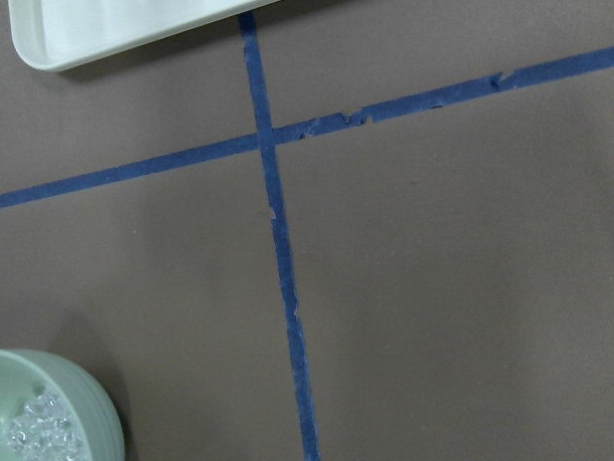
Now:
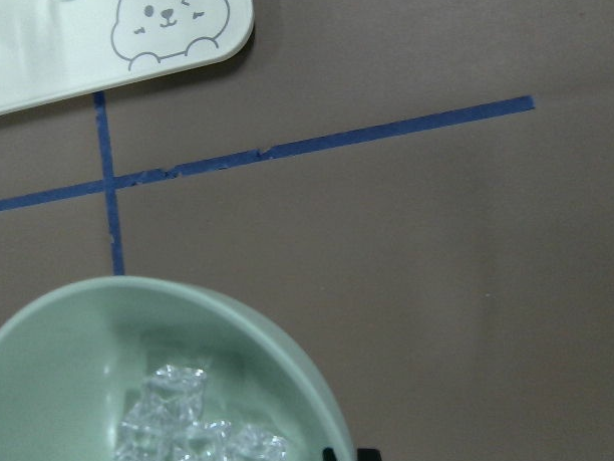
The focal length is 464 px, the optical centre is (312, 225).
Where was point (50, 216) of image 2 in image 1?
[183, 186]
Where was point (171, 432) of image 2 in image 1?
out of view
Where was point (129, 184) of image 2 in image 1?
[295, 137]
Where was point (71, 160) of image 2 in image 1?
[211, 109]
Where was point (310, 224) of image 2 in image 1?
[582, 182]
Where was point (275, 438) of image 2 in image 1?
out of view
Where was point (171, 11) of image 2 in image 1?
out of view
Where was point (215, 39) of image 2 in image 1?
out of view
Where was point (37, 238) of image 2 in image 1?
[166, 216]
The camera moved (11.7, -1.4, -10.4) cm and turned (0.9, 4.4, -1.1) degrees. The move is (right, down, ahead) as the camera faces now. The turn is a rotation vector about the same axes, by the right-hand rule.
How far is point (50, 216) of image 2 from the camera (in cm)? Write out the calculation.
Match in image 1: (183, 186)
Lens distortion: small
Corrected for the turn = (183, 186) rotated by (-0.9, -4.4, 1.1) degrees = (145, 190)
Disparity in x = 145 - 50 = 95 px
Pixels from centre = 145 - 312 = -167 px
Depth = (focal length * move right - pixels from centre * move ahead) / disparity = (464 * 11.7 - (-167) * (-10.4)) / 95 = (5428.8 - 1736.8) / 95 = 3692 / 95 = 38.9 cm
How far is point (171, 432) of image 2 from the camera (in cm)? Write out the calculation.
Match in image 1: out of view, so can't triangulate
Depth ~ 18.7 cm
